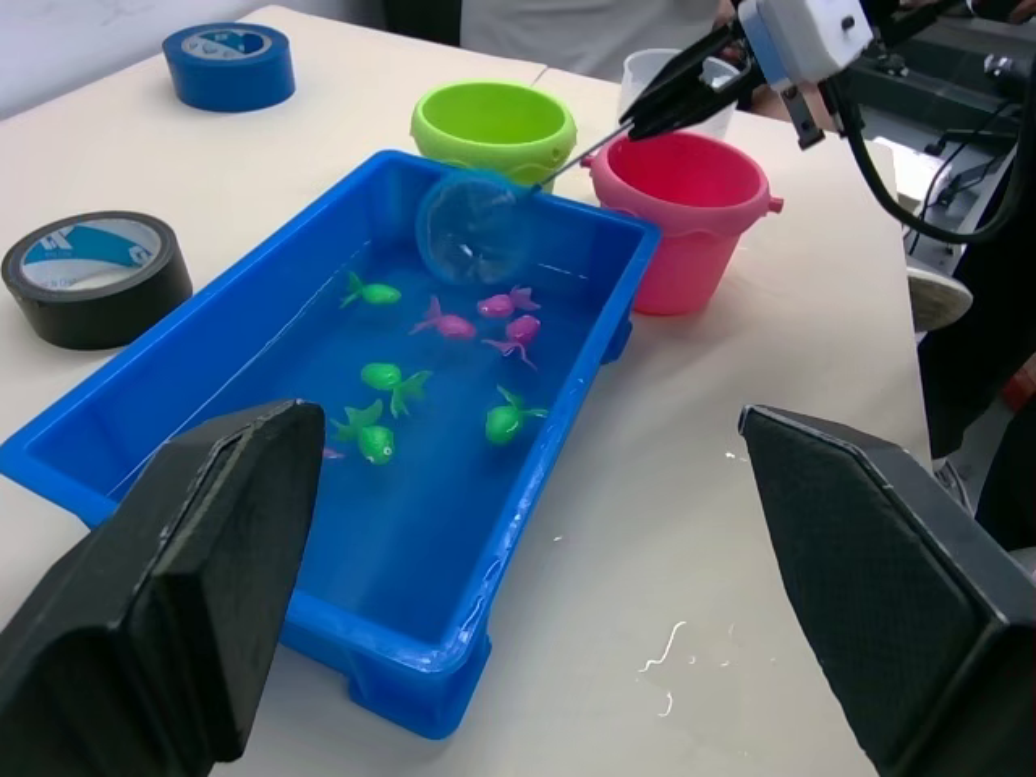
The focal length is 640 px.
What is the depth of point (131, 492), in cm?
6.5
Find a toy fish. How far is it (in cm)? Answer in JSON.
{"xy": [379, 376], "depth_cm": 35.0}
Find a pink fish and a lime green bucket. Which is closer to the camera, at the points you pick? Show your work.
Pink fish: at (497, 306), depth ≈ 40.4 cm
Lime green bucket: at (512, 130), depth ≈ 49.8 cm
Compare the depths: 40.4 < 49.8
Answer: pink fish
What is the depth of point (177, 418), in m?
0.31
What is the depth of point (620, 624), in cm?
28.4
